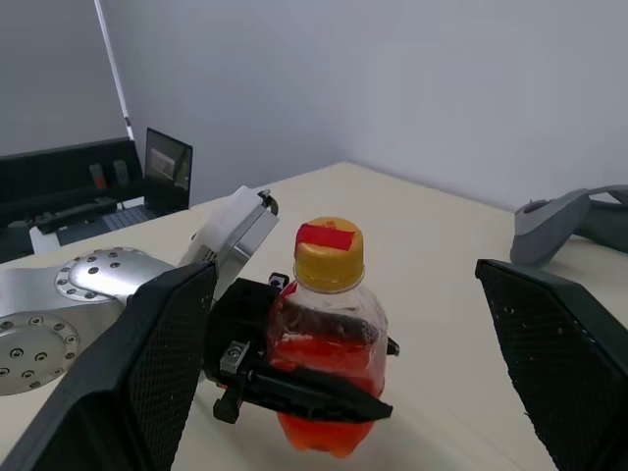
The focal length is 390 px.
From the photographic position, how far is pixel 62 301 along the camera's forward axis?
0.642 ft

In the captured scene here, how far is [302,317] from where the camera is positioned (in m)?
0.181

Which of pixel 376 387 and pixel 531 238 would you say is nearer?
pixel 376 387

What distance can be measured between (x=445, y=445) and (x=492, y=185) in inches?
19.02

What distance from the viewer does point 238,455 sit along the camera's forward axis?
0.910ft

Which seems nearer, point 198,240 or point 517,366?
point 517,366

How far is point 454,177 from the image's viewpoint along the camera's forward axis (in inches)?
27.23

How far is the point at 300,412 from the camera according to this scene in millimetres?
189

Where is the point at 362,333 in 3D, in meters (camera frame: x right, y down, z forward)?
(0.025, 0.044, 0.180)

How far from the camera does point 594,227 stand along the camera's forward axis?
484 millimetres

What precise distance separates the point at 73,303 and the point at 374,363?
0.510ft

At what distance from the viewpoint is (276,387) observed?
0.184 meters

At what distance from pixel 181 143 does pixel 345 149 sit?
35.8cm

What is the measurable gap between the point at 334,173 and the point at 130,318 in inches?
30.96

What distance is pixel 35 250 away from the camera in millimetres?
807

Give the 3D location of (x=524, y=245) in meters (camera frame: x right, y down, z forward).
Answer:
(0.257, 0.009, 0.455)

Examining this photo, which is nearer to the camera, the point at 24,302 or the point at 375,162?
the point at 24,302

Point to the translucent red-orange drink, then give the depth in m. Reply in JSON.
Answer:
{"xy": [323, 368], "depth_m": 0.184}
